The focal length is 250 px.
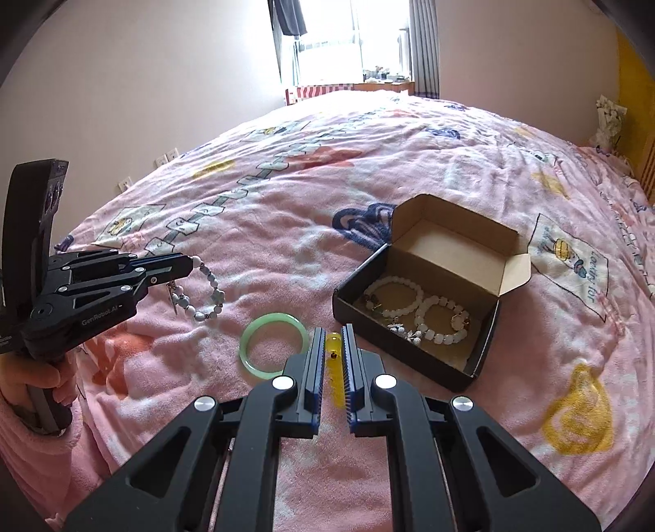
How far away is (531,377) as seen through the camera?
17.7cm

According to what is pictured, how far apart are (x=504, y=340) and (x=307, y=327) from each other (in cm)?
21.4

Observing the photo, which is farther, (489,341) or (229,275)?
(229,275)

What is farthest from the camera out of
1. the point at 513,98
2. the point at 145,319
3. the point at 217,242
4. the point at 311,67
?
the point at 311,67

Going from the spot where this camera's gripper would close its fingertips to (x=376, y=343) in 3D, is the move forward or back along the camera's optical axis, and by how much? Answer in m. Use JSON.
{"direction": "forward", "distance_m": 0.101}

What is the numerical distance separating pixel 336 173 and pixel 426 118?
0.639 metres

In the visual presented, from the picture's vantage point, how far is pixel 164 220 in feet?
1.368

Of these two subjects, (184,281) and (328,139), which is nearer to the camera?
(184,281)

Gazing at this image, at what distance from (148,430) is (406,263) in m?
0.350

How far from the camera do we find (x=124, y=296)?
0.359 ft

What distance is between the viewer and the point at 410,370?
210mm

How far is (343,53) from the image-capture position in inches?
80.75

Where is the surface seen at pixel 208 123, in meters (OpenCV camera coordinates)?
(-0.887, -1.065, 1.452)

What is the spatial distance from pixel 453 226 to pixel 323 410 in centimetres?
28.5

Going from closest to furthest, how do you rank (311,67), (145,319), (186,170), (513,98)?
(145,319) → (186,170) → (513,98) → (311,67)

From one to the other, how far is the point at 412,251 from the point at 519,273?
0.433 ft

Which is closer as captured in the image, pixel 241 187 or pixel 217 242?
pixel 217 242

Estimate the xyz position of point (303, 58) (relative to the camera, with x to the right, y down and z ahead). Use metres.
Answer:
(-0.321, -2.603, 2.286)

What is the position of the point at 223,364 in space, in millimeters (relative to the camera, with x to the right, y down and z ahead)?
(-109, 98, 230)

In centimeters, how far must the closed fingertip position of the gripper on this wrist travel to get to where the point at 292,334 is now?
13.3

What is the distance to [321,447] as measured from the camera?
0.556ft

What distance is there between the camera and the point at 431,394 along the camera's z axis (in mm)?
190

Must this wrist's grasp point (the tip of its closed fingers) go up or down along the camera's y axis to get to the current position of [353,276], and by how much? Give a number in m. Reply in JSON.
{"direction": "up", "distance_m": 0.029}

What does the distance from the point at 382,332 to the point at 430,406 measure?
140mm

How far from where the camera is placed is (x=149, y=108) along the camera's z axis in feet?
3.443

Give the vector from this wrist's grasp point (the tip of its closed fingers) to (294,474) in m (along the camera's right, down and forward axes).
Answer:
(-0.030, 0.130, 0.025)

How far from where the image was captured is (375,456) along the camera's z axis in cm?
16.0
